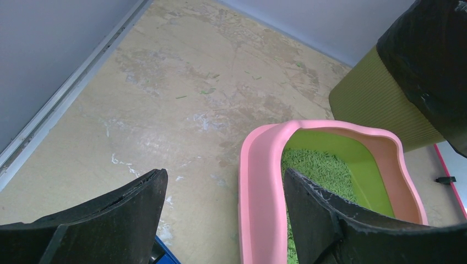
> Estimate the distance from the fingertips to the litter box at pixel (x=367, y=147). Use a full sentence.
The litter box at pixel (x=367, y=147) lies roughly 360 millimetres from the fingertips.
